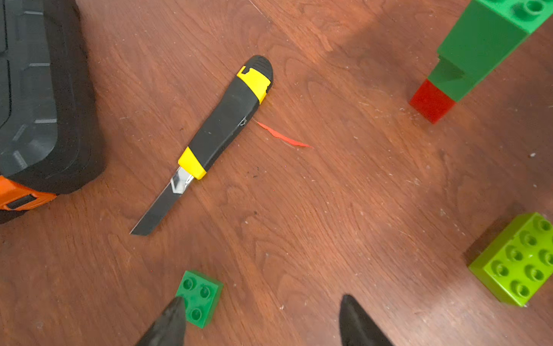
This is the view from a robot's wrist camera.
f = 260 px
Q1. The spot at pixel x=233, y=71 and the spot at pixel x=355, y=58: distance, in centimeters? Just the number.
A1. 13.9

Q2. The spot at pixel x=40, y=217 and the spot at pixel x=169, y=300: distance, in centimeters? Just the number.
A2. 16.7

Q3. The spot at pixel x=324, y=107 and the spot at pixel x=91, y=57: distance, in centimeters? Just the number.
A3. 29.9

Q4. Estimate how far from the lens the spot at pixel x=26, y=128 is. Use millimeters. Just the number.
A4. 199

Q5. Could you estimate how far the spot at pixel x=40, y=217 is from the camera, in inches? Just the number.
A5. 10.3

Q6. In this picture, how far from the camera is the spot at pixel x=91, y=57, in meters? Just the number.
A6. 0.311

